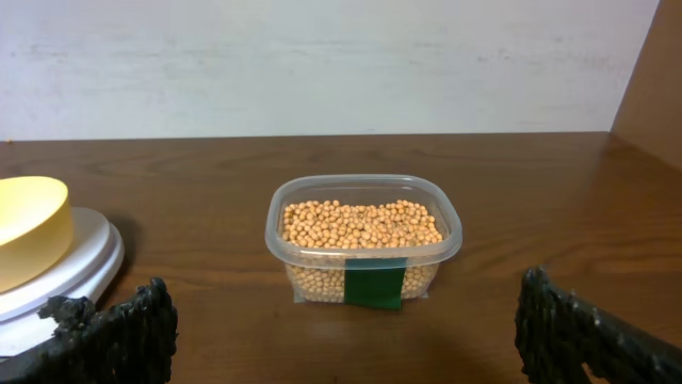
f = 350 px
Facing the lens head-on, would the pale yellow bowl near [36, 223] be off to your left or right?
Right
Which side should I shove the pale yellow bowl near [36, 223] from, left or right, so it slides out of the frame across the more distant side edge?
Left
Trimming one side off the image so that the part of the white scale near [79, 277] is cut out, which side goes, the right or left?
Left
